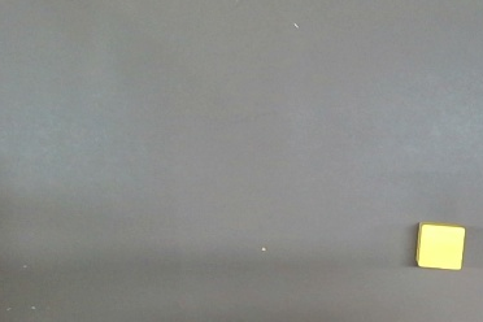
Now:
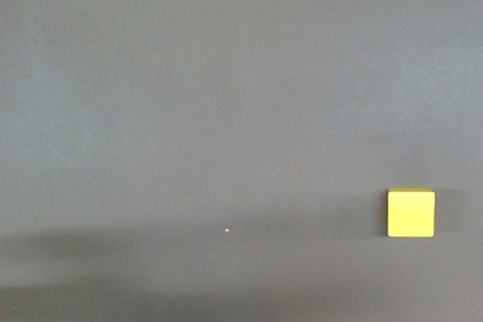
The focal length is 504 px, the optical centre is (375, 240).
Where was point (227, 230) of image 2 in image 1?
[264, 249]
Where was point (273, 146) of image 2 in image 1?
[315, 174]
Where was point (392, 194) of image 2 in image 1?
[425, 227]
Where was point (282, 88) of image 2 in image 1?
[329, 123]
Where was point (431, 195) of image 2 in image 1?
[461, 230]
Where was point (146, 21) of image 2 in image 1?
[210, 52]
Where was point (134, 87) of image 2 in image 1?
[192, 110]
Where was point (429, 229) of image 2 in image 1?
[457, 262]
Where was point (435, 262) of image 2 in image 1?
[458, 295]
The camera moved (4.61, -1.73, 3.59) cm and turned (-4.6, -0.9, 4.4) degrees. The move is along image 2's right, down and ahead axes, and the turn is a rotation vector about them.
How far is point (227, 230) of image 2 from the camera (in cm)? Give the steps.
Same point in image 1: (264, 249)
Lens distortion: small
Corrected for the turn = (264, 249) rotated by (4.6, 0.9, -4.4) degrees = (272, 217)
Shift in x = 272 - 227 = 45 px
Pixels from centre = 272 - 375 = -103 px
Depth = (focal length * move right - pixels from centre * move ahead) / shift = (504 * 4.61 - (-103) * 3.59) / 45 = (2323.44 - (-369.77)) / 45 = 2693.21 / 45 = 59.8 cm
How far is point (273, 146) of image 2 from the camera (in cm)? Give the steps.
Same point in image 1: (315, 174)
Lens distortion: small
Corrected for the turn = (315, 174) rotated by (4.6, 0.9, -4.4) degrees = (316, 137)
Shift in x = 316 - 273 = 43 px
Pixels from centre = 316 - 375 = -59 px
Depth = (focal length * move right - pixels from centre * move ahead) / shift = (504 * 4.61 - (-59) * 3.59) / 43 = (2323.44 - (-211.81)) / 43 = 2535.25 / 43 = 59.0 cm
